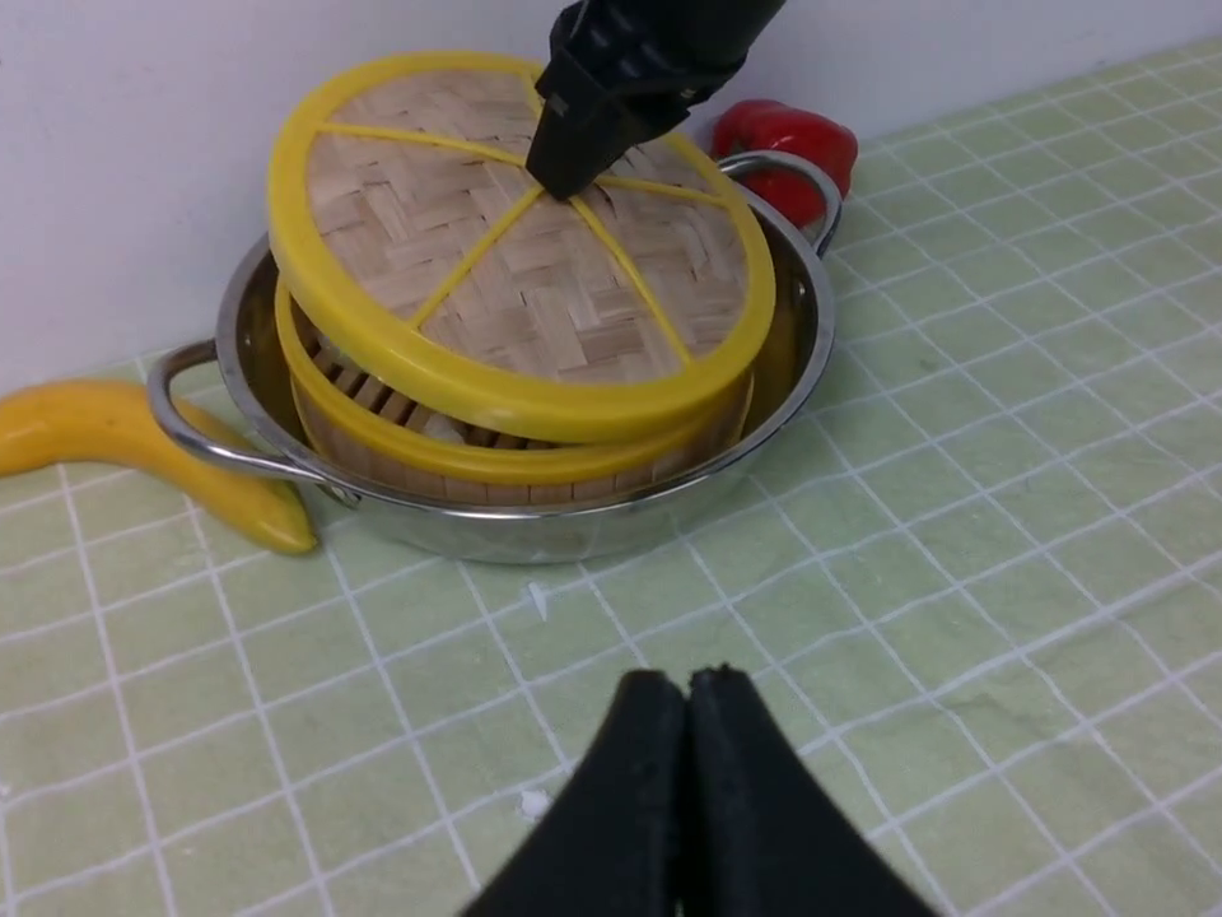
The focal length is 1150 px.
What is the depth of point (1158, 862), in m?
0.42
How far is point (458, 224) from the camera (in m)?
0.46
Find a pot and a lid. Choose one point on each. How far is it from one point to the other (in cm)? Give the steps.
Pot: at (624, 524), depth ≈ 47.3 cm
Lid: at (550, 316), depth ≈ 45.1 cm
Gap in the image plane ≈ 8.7 cm
Depth gap = 47.3 - 45.1 = 2.2 cm
Total distance = √(gap in the image plane² + depth gap²) = √(8.7² + 2.2²) = 9.0 cm
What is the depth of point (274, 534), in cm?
48.2
